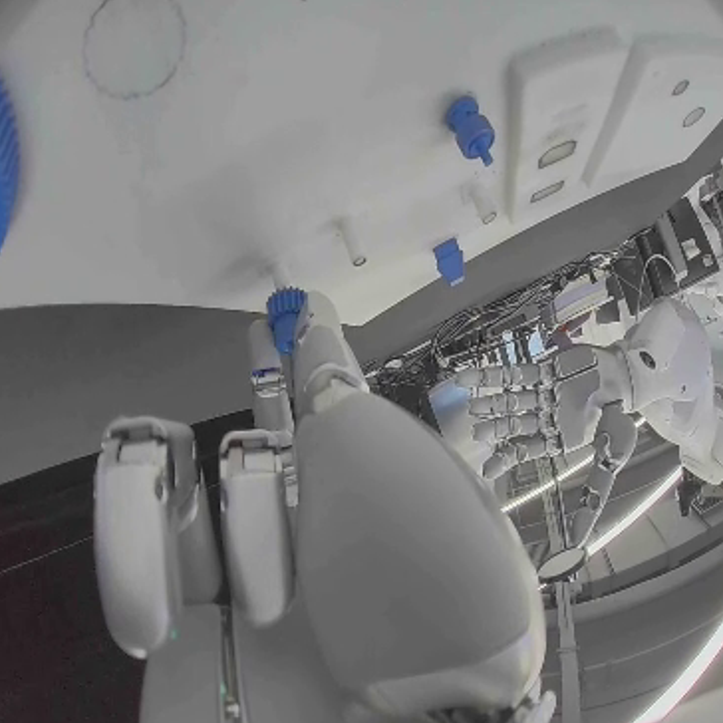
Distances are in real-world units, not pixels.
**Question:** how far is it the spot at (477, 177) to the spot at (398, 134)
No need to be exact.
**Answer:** approximately 6 centimetres

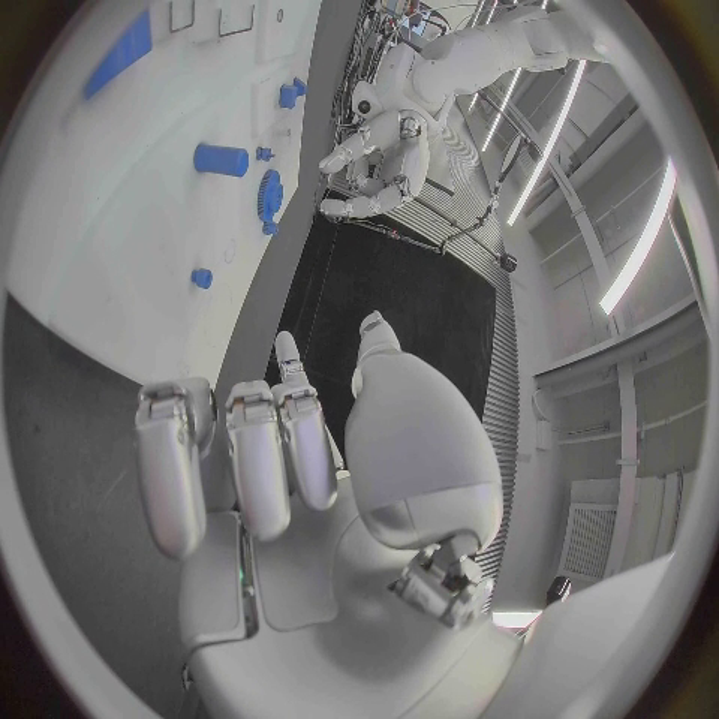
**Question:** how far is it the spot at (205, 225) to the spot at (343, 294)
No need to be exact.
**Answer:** approximately 88 centimetres

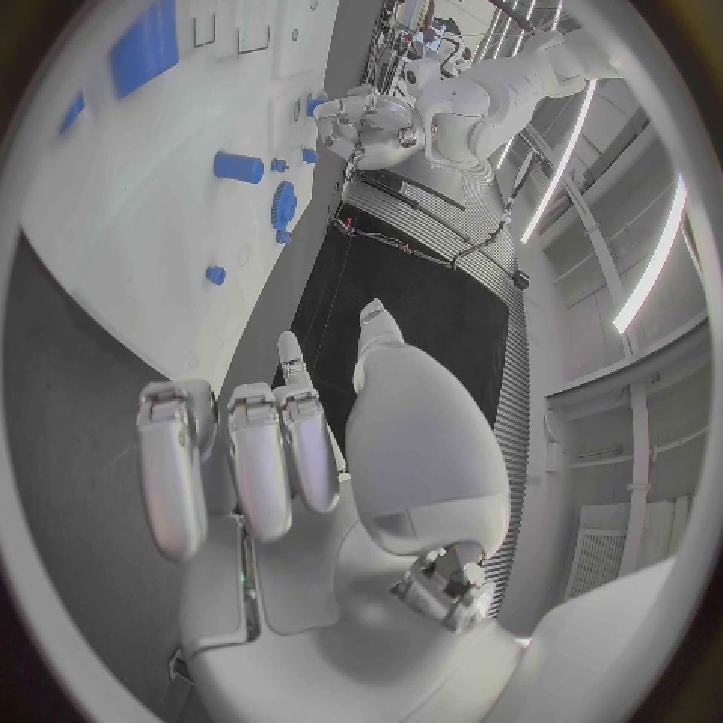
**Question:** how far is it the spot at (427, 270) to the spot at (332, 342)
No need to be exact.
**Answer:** approximately 66 centimetres

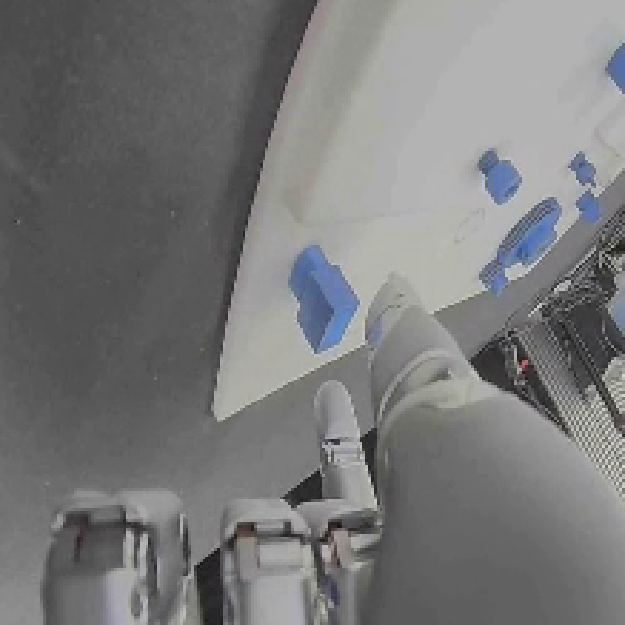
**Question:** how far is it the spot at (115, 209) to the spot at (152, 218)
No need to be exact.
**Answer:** approximately 1 centimetre

